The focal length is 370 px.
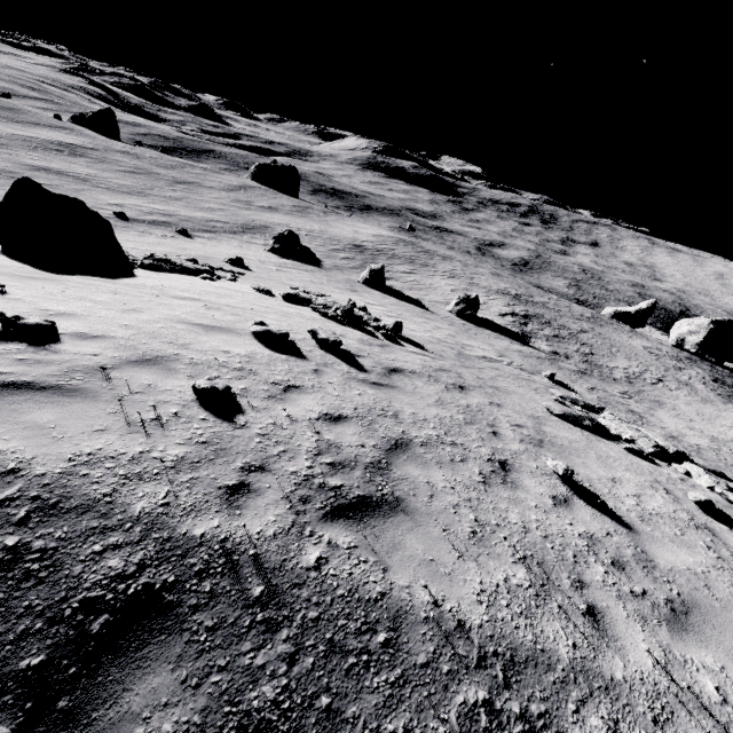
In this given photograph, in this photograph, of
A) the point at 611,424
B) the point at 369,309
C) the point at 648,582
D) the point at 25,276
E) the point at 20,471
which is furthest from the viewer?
the point at 369,309

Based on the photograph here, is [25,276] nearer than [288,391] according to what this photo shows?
No

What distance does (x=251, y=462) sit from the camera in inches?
169

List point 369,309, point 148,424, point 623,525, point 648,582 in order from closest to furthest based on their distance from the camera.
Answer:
point 148,424 → point 648,582 → point 623,525 → point 369,309

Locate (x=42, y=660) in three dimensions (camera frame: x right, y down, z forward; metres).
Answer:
(-2.04, 1.86, 2.31)

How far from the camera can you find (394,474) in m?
5.14

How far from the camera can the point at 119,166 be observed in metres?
61.0

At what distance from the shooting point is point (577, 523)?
5.71 meters

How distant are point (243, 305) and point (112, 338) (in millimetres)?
5639

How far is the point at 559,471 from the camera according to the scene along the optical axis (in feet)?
22.0

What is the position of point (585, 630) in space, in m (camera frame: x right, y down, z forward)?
(2.28, 2.74, 3.81)

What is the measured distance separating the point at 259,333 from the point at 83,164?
68.9 meters

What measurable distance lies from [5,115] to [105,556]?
369ft

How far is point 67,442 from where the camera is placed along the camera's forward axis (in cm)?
356

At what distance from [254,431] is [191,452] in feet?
3.05

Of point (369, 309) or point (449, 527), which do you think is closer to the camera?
point (449, 527)

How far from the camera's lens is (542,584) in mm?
4195

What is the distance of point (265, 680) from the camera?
259 cm

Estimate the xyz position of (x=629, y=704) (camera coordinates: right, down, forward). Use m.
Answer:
(2.34, 3.01, 3.26)

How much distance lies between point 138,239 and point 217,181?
5049cm

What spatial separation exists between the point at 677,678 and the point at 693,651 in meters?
0.63

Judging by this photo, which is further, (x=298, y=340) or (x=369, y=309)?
(x=369, y=309)

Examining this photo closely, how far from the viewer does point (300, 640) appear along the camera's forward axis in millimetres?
2846
